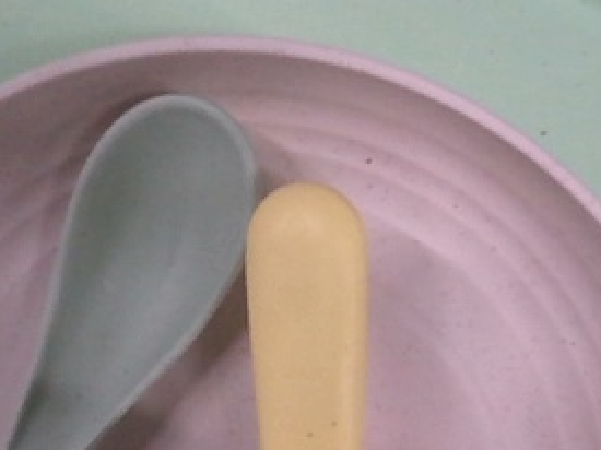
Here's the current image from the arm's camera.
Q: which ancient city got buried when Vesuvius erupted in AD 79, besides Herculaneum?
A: Pompeii
Q: For the log: distance between the spot at pixel <396, 202> and the plate seen at <540, 442>? Reply in plain English.
A: The actual distance between the spot at pixel <396, 202> and the plate seen at <540, 442> is close to 6.2 centimeters.
Q: Where along the depth axis is the plate seen at <540, 442>, counting from the camera? Reply in plain English.
A: The plate seen at <540, 442> lies at roughly 18.0 centimeters from the camera.
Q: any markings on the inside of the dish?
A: faint curved ridges and small dark specks
Q: Which object, the point seen at <304, 376> or the spot at pixel <136, 350>, has more distance to the camera? Reply in plain English.
A: Comparing how far the point seen at <304, 376> and the spot at pixel <136, 350> are from the camera, the farther is the spot at pixel <136, 350>.
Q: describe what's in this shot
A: A grey-green spoon and a rounded yellow handle are lying in a pink dish with a raised rim, on a pale green surface.
Q: I'm checking: the grey-green spoon seen at <101, 376> further than 27 centimeters from the camera? Reply YES or NO.
A: NO.
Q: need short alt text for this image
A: Close-up of a spoon and a yellow handle in a pink dish.
